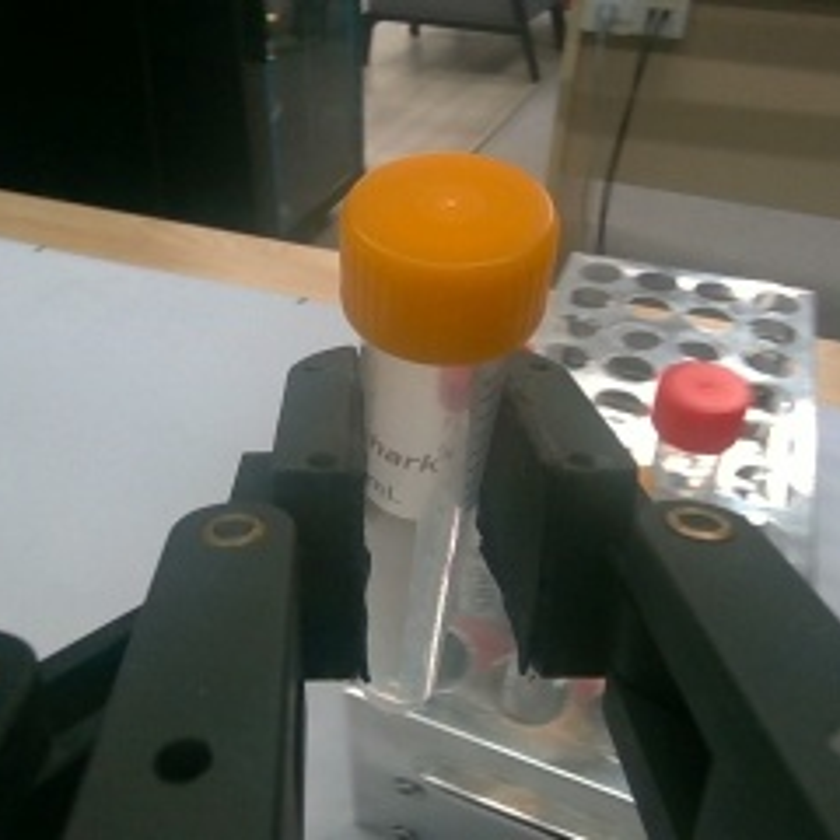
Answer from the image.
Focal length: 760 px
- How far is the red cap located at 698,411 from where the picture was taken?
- about 16.1 centimetres
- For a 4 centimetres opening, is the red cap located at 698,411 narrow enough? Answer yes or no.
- yes
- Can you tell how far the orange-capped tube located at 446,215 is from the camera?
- about 6.3 centimetres
